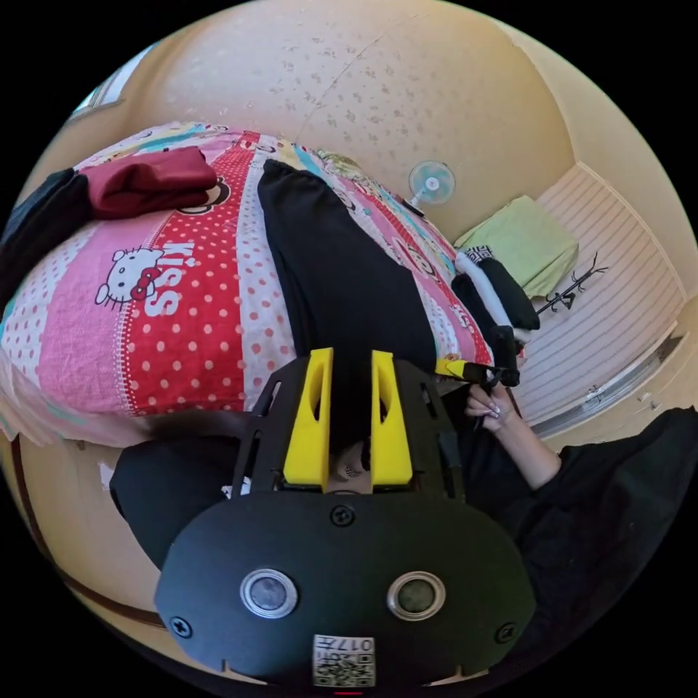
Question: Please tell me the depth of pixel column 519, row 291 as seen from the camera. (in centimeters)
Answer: 57.5 centimeters

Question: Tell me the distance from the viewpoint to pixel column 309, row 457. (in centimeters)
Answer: 6.6 centimeters

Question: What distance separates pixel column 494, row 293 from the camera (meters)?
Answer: 0.599 meters

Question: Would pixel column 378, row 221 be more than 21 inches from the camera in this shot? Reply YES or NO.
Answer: YES

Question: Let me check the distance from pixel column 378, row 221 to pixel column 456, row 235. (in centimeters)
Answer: 197.2 centimeters

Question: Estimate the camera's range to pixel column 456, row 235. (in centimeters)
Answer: 201.2 centimeters

